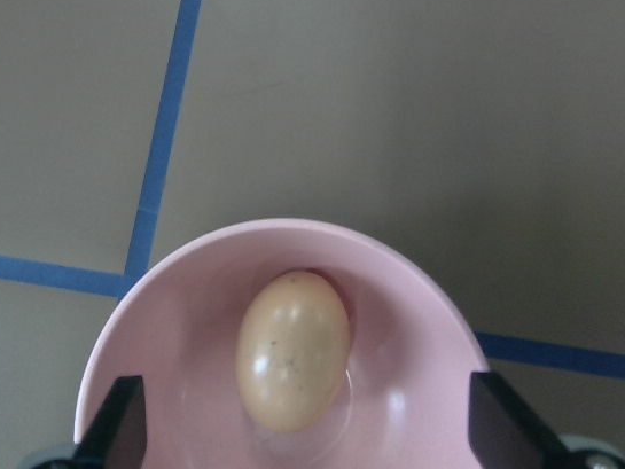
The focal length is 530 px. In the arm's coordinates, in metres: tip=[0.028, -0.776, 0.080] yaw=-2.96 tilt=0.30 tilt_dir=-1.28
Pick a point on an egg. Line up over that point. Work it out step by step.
Egg: at (293, 349)
Where the gripper would land: (298, 371)
Error right in the picture: about -0.002 m
Error up in the picture: about 0.008 m
Picture right, in the arm's axes = (cos(yaw), sin(yaw)) = (cos(-2.96), sin(-2.96)) = (-0.984, -0.181)
Picture up, in the arm's axes = (-sin(yaw), cos(yaw)) = (0.181, -0.984)
Move = error right * picture right + error up * picture up = -0.002 * (-0.984, -0.181) + 0.008 * (0.181, -0.984) = (0.003, -0.008) m
Target = tip + move = (0.028, -0.776) + (0.003, -0.008) = (0.031, -0.784) m
Distance to move = sqrt(0.003^2 + (-0.008)^2) = 0.009 m
Lined up before the move (within 0.02 m)? 0.009 < 0.02, so yes
